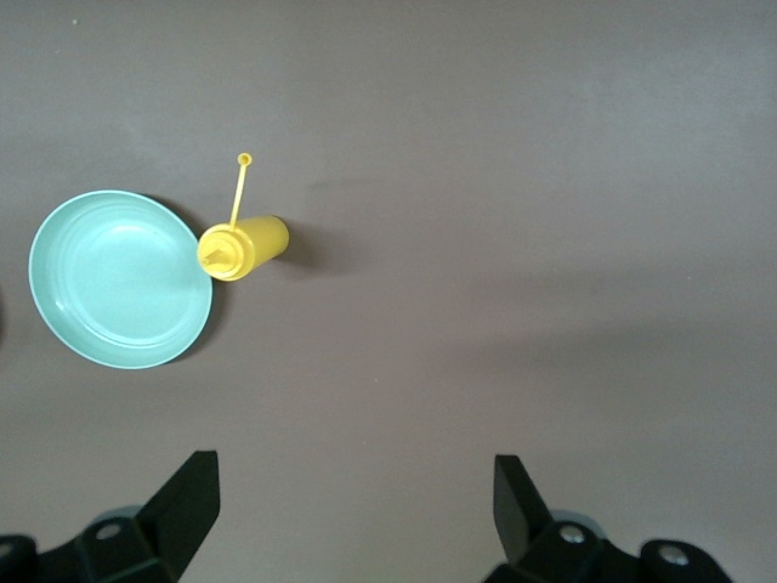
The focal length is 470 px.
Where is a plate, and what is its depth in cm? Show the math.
Position in the image: (123, 290)
Edges: (87, 193), (150, 366)
Apparent size = √((150 − 87)² + (366 − 193)²) = 184 px
Physical size ≈ 19.8 cm
Distance from the camera = focal length × physical size ÷ apparent size = 470 × 19.8 ÷ 184 = 50.6 cm
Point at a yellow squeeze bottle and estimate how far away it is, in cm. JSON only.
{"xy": [233, 248], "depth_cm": 38.1}
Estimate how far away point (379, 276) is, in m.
0.533
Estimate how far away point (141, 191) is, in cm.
51.3
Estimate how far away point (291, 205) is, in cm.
51.6
